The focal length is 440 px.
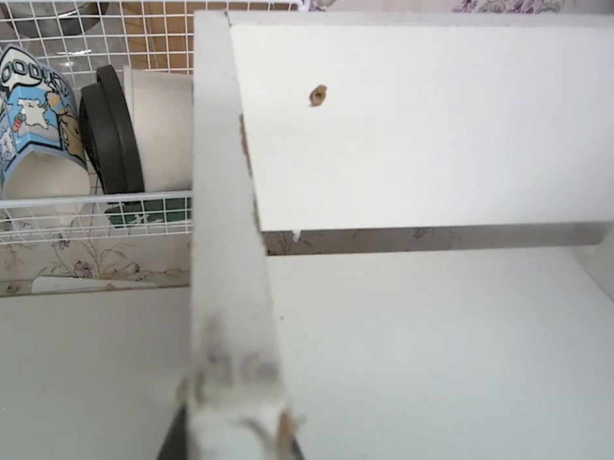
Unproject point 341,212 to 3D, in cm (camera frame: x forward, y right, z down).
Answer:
(19.6, 1.3, -0.8)

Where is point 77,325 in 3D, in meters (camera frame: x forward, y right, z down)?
(0.449, -0.249, 0.097)

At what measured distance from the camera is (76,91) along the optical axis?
0.260 metres

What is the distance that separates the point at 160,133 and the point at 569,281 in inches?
8.33

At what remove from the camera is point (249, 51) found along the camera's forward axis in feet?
0.464

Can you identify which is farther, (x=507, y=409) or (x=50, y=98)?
(x=50, y=98)

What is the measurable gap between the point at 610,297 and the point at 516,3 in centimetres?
33.0

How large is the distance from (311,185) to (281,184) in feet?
0.042

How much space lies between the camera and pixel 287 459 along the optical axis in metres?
0.056

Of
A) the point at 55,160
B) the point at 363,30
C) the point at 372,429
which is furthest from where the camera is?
the point at 55,160

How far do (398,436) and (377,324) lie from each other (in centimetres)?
5.0

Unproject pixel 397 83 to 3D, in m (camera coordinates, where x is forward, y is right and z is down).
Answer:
(0.159, 0.031, -0.050)

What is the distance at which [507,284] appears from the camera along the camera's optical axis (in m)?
0.219

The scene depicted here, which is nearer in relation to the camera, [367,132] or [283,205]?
[367,132]

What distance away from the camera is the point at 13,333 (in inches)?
16.89

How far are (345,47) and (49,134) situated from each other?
0.531 ft

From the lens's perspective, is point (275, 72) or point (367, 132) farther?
point (367, 132)

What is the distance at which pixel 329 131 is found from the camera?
16.9cm

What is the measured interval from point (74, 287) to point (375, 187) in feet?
1.433

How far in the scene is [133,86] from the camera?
0.758 ft

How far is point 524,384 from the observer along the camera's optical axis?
18.8 cm

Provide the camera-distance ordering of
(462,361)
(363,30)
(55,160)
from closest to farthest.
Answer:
1. (363,30)
2. (462,361)
3. (55,160)

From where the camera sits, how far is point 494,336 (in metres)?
0.201
